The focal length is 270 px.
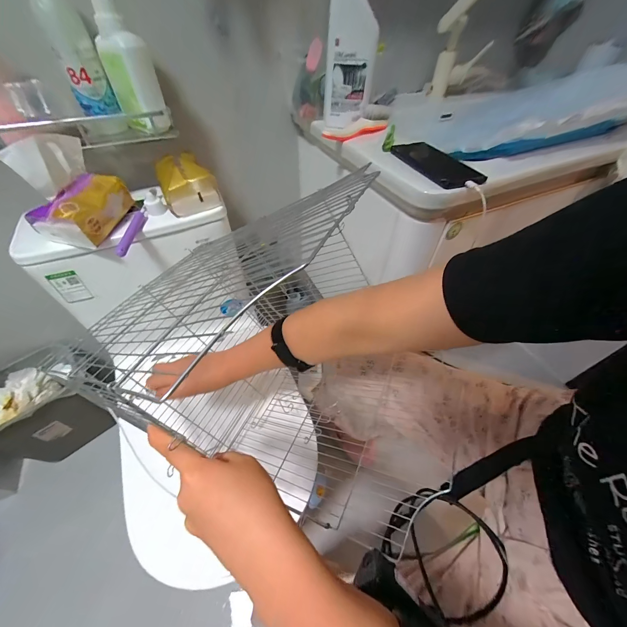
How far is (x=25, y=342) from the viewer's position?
74.9 cm

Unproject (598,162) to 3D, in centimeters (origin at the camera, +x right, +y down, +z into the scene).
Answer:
(56.0, -29.8, 53.6)

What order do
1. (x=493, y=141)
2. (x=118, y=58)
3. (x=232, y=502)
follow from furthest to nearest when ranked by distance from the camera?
(x=493, y=141) → (x=118, y=58) → (x=232, y=502)

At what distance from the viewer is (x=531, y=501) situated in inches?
12.75

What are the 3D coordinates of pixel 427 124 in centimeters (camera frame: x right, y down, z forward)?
(32.5, -53.9, 77.9)

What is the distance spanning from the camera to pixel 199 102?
29.14 inches

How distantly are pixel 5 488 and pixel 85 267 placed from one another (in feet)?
2.543

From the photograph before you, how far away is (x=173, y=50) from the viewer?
0.614m

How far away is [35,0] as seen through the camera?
1.249 ft

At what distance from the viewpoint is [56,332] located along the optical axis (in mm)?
775

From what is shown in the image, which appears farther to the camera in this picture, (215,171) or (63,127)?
(215,171)

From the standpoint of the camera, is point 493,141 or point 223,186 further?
point 223,186

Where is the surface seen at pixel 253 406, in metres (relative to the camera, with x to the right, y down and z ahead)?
(-0.130, 0.201, 0.593)

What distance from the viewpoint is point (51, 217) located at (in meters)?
0.427

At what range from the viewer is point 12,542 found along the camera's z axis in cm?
80.4

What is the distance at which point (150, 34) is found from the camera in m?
0.594

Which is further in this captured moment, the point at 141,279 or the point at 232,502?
the point at 141,279

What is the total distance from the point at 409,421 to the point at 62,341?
0.960 m

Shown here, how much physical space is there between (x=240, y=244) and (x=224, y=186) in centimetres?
60.0

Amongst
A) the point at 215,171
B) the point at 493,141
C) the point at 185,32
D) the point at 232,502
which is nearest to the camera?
the point at 232,502

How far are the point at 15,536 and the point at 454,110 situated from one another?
178.0 centimetres

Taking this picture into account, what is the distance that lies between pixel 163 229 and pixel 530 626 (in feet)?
2.490

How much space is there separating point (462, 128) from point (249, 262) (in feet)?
2.496
